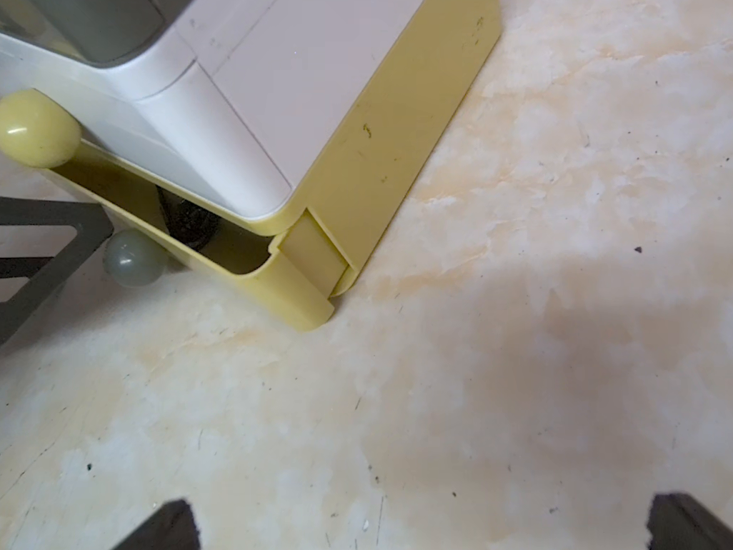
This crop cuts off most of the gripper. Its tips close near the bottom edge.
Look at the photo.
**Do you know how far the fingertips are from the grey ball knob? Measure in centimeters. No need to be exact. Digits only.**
22

